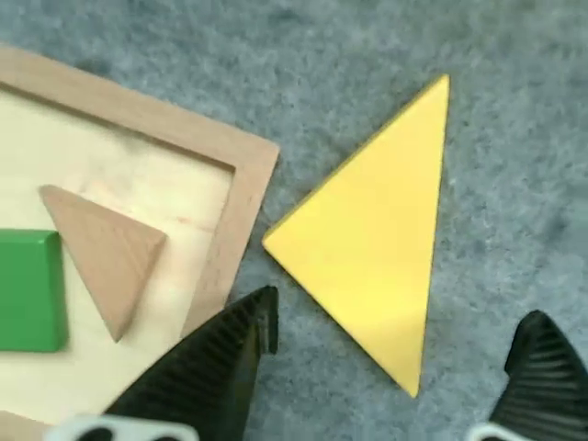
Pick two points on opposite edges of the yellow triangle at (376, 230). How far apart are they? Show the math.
True span ≈ 4.4 cm
Opposite edges: (280, 220), (434, 236)
Apparent span = √((434 − 280)² + (236 − 220)²) = 155 px
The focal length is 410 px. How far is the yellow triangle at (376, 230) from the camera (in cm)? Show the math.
Depth = focal length × true span / apparent span = 410 × 4.4 / 155 = 11.6 cm
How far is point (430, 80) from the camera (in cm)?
11.9
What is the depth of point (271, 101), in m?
0.119
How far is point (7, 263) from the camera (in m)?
0.115
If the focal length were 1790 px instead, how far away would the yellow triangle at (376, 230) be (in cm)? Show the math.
Depth = focal length × true span / apparent span = 1790 × 4.4 / 155 = 50.8 cm
